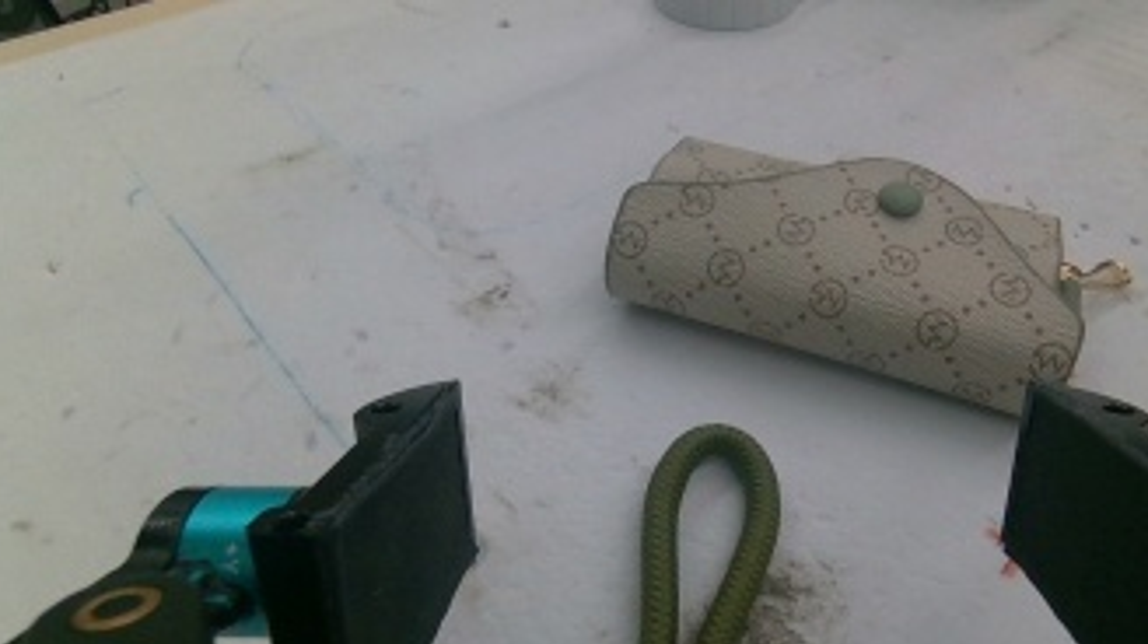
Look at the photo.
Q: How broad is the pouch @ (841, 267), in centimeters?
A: Approximately 5.2 cm.
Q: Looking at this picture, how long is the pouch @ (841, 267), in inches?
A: Around 4.2 in long.
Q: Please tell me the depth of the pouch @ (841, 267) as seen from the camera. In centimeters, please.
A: I'd estimate 17.2 cm.
